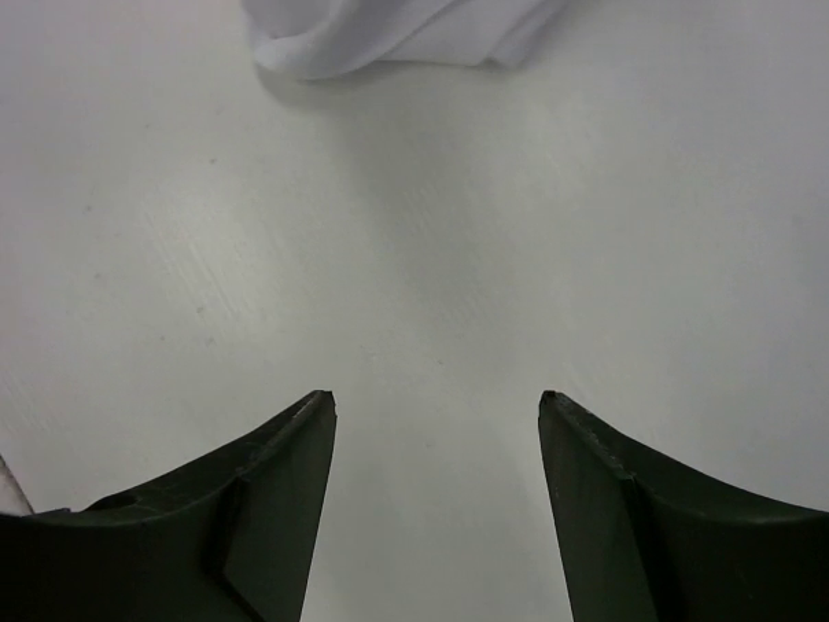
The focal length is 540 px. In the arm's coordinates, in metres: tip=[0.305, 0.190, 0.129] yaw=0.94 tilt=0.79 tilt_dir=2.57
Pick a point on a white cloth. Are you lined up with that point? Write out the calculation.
White cloth: at (312, 40)
Where the gripper would land, going straight down: (453, 353)
Offset right in the picture ≈ -0.067 m
Offset up in the picture ≈ 0.155 m
Picture right, in the arm's axes = (cos(yaw), sin(yaw)) = (cos(0.94), sin(0.94)) = (0.590, 0.808)
Picture up, in the arm's axes = (-sin(yaw), cos(yaw)) = (-0.808, 0.590)
Move = offset right * picture right + offset up * picture up = -0.067 * (0.590, 0.808) + 0.155 * (-0.808, 0.590) = (-0.165, 0.037) m
New position = tip + move = (0.305, 0.190) + (-0.165, 0.037) = (0.140, 0.227) m
Length of the move = sqrt((-0.165)^2 + 0.037^2) = 0.169 m
Lined up (within 0.02 m)? 0.169 >= 0.02, so no
